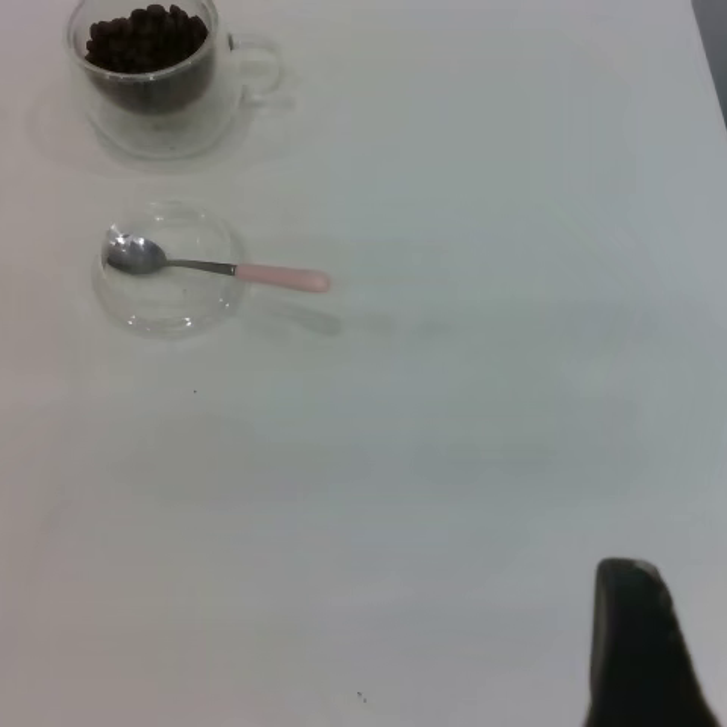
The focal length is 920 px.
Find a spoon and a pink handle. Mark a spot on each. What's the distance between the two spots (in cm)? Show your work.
Spoon: pixel (131, 253), depth ≈ 53.6 cm
Pink handle: pixel (312, 280), depth ≈ 52.7 cm
Difference across the image ≈ 10.7 cm
Depth difference = 53.6 - 52.7 = 0.9 cm
Total distance = √(difference across the image² + depth difference²) = √(10.7² + 0.9²) = 10.7 cm
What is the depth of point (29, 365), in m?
0.503
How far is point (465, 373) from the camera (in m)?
0.511
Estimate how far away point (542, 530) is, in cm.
47.0
